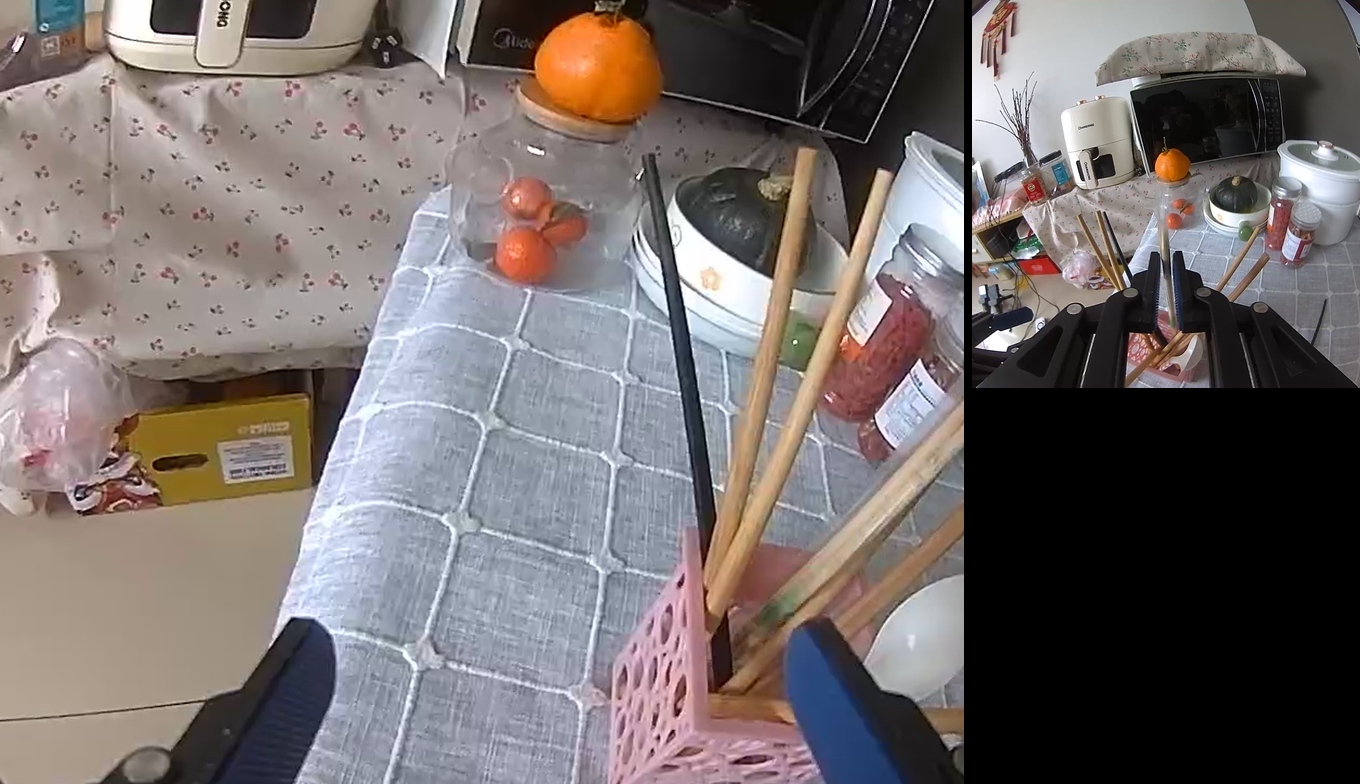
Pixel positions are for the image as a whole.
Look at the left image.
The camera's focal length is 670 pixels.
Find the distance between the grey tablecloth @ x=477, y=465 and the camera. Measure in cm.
34.0 cm
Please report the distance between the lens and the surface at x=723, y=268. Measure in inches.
16.2 in
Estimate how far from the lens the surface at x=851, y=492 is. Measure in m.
0.379 m
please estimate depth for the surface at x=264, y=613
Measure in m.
0.581 m
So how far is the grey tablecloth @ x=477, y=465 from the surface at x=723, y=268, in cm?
21.2 cm
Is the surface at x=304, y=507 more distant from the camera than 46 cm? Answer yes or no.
Yes
